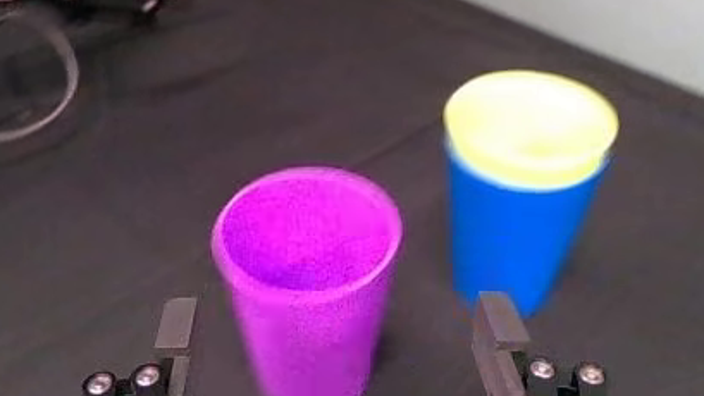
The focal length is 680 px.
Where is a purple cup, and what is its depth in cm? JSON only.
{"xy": [308, 236], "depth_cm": 27.4}
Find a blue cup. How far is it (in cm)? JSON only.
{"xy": [531, 136], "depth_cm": 25.5}
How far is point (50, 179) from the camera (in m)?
0.39
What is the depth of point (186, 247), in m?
0.34
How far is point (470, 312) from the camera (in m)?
0.30
